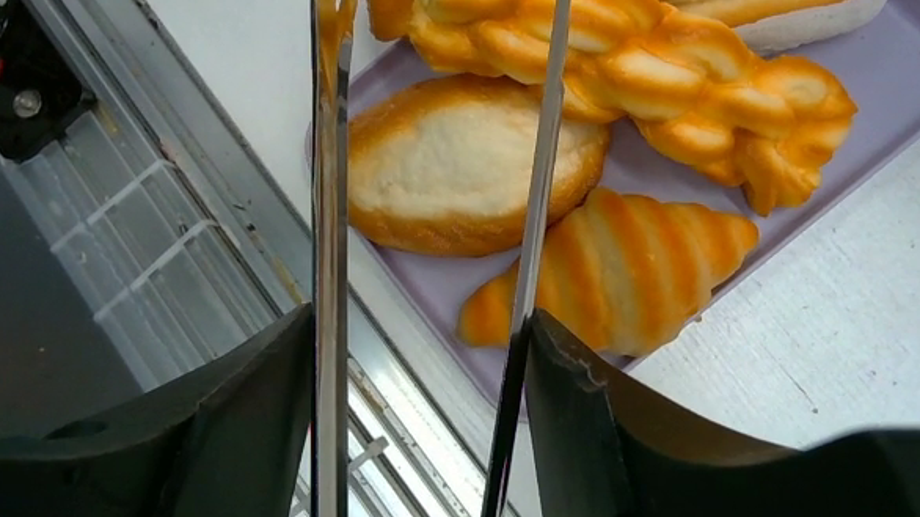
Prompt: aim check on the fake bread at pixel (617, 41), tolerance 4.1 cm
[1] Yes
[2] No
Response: 2

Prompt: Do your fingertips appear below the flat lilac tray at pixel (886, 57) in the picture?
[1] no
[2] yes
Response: 2

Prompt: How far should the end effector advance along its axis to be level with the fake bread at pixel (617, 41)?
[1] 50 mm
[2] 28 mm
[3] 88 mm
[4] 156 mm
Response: 4

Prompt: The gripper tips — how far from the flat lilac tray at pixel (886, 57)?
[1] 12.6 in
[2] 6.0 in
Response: 1

